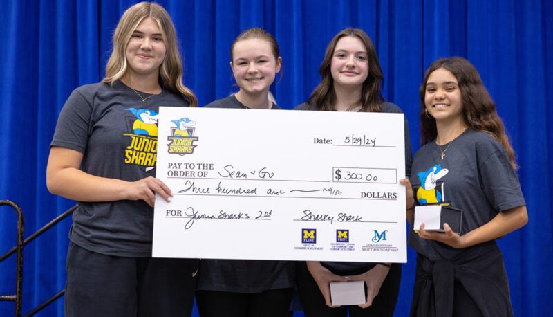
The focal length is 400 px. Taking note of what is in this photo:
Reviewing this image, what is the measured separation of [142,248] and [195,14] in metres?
2.33

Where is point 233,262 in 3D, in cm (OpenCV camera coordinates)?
(-19, 46, 176)

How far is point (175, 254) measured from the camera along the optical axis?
1.56 m

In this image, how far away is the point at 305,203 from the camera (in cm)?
164

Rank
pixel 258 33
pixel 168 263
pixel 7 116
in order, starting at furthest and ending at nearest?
pixel 7 116
pixel 258 33
pixel 168 263

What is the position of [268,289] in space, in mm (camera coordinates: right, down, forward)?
(-35, 582, 1756)

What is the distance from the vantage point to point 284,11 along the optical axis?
329 centimetres

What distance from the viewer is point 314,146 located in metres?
1.68

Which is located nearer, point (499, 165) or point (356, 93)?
point (499, 165)

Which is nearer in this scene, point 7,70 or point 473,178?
point 473,178

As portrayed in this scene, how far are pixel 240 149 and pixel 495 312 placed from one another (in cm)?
125

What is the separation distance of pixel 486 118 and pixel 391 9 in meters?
1.88

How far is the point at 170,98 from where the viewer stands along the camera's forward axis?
5.83ft

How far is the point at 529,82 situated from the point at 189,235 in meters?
3.12

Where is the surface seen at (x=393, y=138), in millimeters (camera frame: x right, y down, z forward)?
(497, -84, 1677)

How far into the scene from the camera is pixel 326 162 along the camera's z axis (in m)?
1.67

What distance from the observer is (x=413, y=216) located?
1.92 metres

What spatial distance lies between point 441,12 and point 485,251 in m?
2.30

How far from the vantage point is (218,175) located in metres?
1.64

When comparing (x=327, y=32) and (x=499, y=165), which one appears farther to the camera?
(x=327, y=32)

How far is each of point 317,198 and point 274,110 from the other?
42 cm

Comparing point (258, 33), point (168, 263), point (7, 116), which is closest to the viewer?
point (168, 263)

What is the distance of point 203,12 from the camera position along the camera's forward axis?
3305 mm
